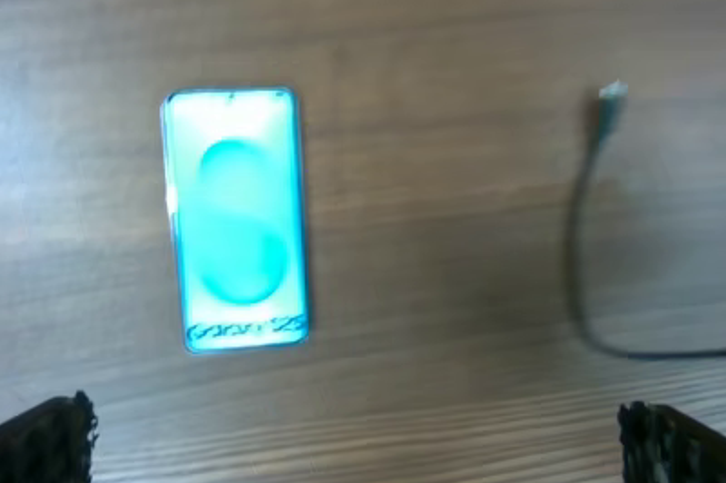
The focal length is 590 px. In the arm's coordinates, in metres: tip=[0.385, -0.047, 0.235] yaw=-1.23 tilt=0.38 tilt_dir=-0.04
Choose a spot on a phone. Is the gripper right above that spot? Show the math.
Phone: pixel (231, 135)
Going straight down, the gripper lands at: (303, 235)
Error right in the picture ≈ -0.039 m
Error up in the picture ≈ 0.055 m
Picture right, in the arm's axes = (cos(yaw), sin(yaw)) = (cos(-1.23), sin(-1.23)) = (0.334, -0.942)
Picture up, in the arm's axes = (-sin(yaw), cos(yaw)) = (0.942, 0.334)
Move = error right · picture right + error up · picture up = -0.039 · (0.334, -0.942) + 0.055 · (0.942, 0.334) = (0.039, 0.055) m
Target = tip + move = (0.385, -0.047) + (0.039, 0.055) = (0.424, 0.008) m
Length of the move = √(0.039² + 0.055²) = 0.067 m
Lined up (within 0.02 m)? 0.067 ≥ 0.02, so no
